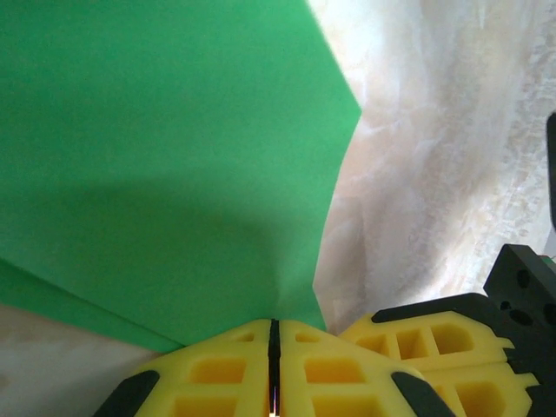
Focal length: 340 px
[request] what is the distance from camera to the point at 442,207 minus the distance to the point at 481,337
(in millimeters)
[reply] 65 millimeters farther.
[request] How far is it from the paper near 175,156 over to the point at 397,249 (millimeters)?
[reply] Close to 109 millimeters.
[request] In this picture, how far from the camera is the paper near 175,156 (millimeters)?
[reply] It's 61 millimeters away.
[request] Estimate how far from the lens the point at 397,249 is. (in millimeters)
[reply] Looks like 141 millimeters.
[request] How far apart, point to point, are the point at 506,313 and the point at 354,135 (millimeters)?
[reply] About 74 millimeters.
[request] I'd like the distance from the camera to the point at 506,313. (in millimeters)
[reply] That's 106 millimeters.
